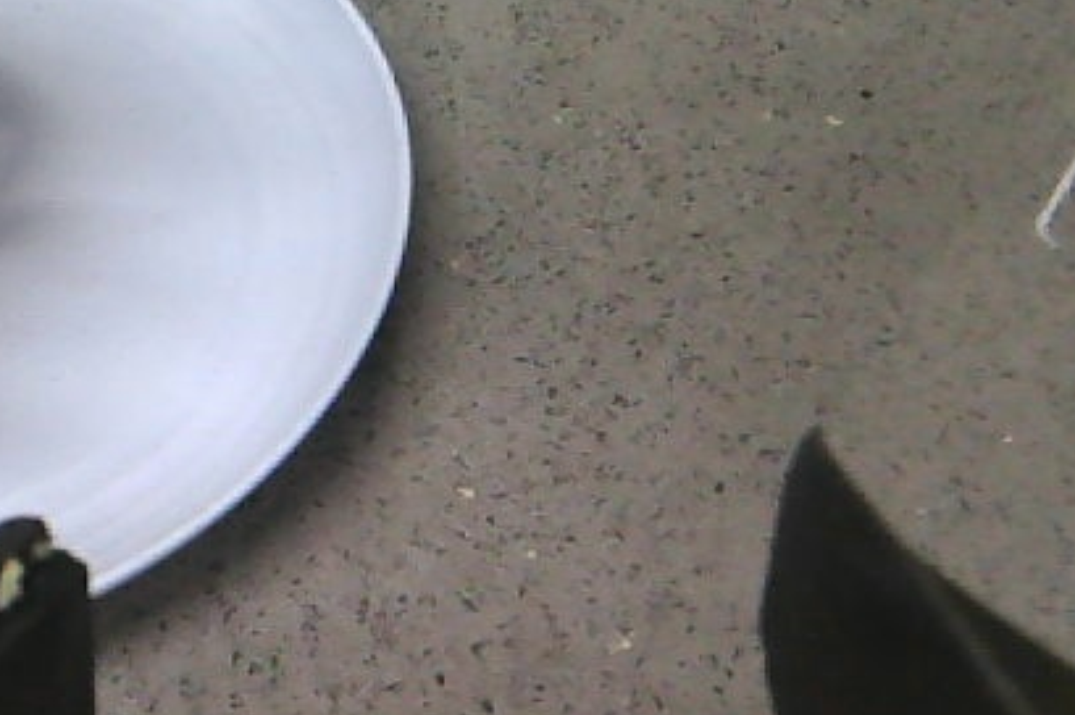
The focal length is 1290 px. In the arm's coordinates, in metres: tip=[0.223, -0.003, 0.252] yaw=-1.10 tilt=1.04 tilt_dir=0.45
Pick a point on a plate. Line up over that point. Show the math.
Plate: at (77, 308)
Going straight down, the gripper lands: below the picture
Gap right in the picture ≈ -0.073 m
Gap up in the picture ≈ 0.127 m
Picture right, in the arm's axes = (cos(yaw), sin(yaw)) = (cos(-1.10), sin(-1.10)) = (0.454, -0.891)
Picture up, in the arm's axes = (-sin(yaw), cos(yaw)) = (0.891, 0.454)
Move = gap right × picture right + gap up × picture up = -0.073 × (0.454, -0.891) + 0.127 × (0.891, 0.454) = (0.080, 0.123) m
Target = tip + move = (0.223, -0.003) + (0.080, 0.123) = (0.303, 0.120) m
Distance to move = √(0.080² + 0.123²) = 0.147 m
Already lined up (within 0.02 m)? 0.147 ≥ 0.02, so no
